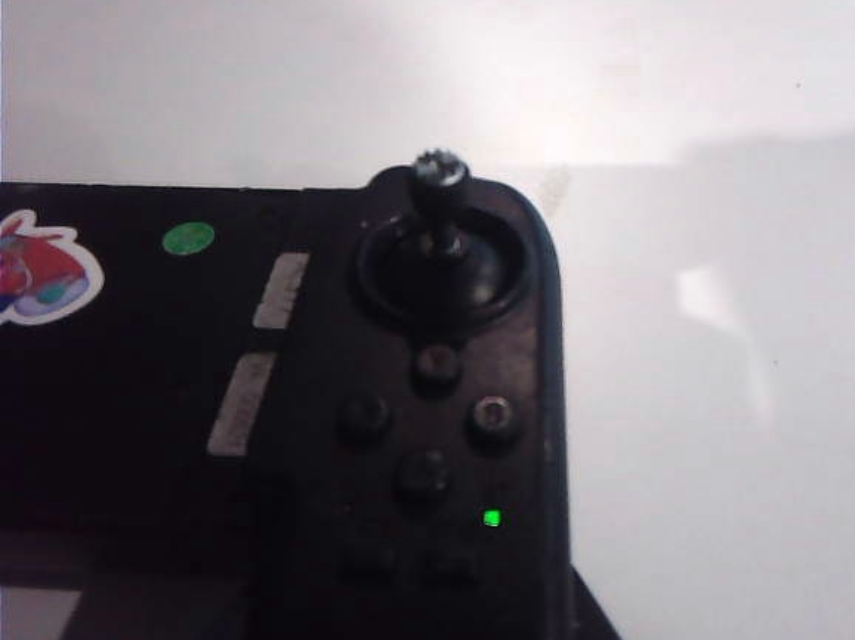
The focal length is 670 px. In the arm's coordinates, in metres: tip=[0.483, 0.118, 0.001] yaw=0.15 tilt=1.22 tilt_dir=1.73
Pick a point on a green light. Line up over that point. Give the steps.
Green light: pixel (491, 519)
Going straight down, the gripper lands at: (419, 572)
Gap right in the image ≈ 0.010 m
Gap up in the image ≈ 0.001 m
Image right, in the arm's axes = (cos(yaw), sin(yaw)) = (cos(0.15), sin(0.15)) = (0.989, 0.149)
Image up, in the arm's axes = (-sin(yaw), cos(yaw)) = (-0.149, 0.989)
Move = gap right × image right + gap up × image up = 0.010 × (0.989, 0.149) + 0.001 × (-0.149, 0.989) = (0.010, 0.002) m
Target = tip + move = (0.483, 0.118) + (0.010, 0.002) = (0.493, 0.120) m
Distance to move = √(0.010² + 0.002²) = 0.010 m
Already lined up (within 0.02 m)? 0.010 < 0.02, so yes
